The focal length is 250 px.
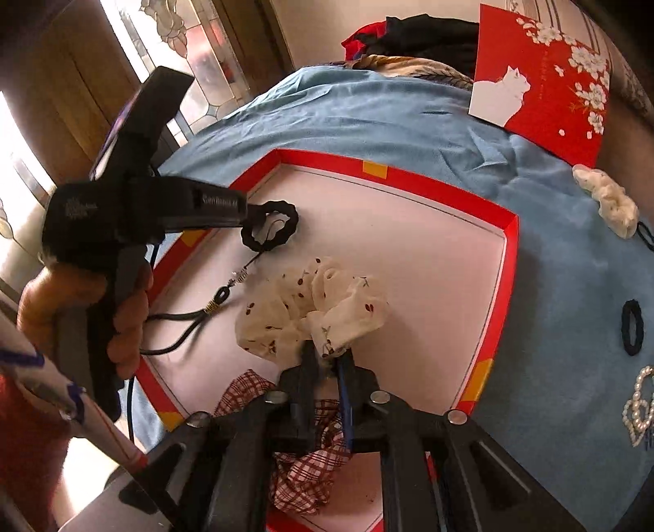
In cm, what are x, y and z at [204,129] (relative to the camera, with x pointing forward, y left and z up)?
(44.7, 26.8, 34.6)

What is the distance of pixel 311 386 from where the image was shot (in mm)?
84

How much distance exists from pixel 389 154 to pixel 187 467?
0.307 m

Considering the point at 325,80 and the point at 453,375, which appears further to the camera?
the point at 325,80

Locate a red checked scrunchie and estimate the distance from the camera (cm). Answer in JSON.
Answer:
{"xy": [311, 463], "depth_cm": 8.8}

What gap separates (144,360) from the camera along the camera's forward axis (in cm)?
17.6

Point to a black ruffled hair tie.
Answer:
(292, 223)

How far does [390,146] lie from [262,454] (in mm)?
309

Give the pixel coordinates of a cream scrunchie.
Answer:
[609,201]

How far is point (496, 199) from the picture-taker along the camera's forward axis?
0.198 metres

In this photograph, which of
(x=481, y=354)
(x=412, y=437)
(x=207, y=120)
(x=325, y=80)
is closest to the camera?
(x=412, y=437)

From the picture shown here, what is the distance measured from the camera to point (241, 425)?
61 mm

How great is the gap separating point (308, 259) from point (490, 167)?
236 millimetres

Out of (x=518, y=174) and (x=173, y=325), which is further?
(x=518, y=174)

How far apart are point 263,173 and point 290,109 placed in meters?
0.261

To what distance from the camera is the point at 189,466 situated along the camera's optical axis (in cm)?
4.3

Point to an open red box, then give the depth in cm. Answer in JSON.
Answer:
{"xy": [409, 176], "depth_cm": 19.6}

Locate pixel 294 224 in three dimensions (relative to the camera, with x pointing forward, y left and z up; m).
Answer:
(0.207, 0.024, 0.049)

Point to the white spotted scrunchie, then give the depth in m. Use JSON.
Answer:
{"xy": [286, 311], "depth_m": 0.126}

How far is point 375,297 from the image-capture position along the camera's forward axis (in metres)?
0.108

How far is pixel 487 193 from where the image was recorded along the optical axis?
0.204 metres

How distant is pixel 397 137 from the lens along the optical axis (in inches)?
10.81

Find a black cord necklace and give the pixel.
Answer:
(220, 296)
